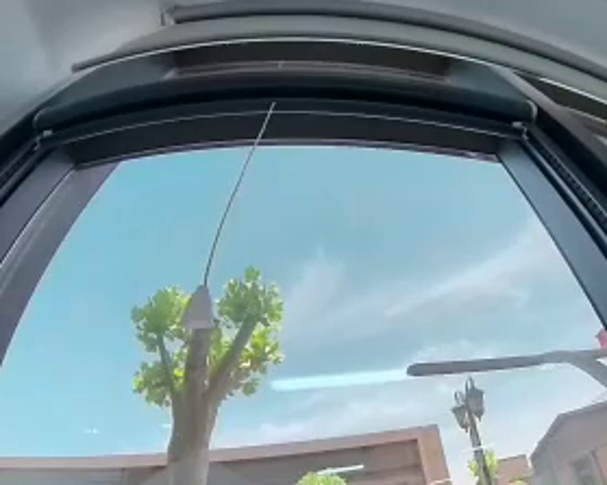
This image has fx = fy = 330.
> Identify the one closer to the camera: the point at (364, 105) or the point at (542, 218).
the point at (542, 218)
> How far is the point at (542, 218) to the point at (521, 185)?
roughly 8.8 cm
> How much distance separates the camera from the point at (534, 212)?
roughly 42.7 cm
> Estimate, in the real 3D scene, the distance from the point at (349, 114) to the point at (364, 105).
roughly 2.6 cm
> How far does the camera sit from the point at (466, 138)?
roughly 52.7 cm
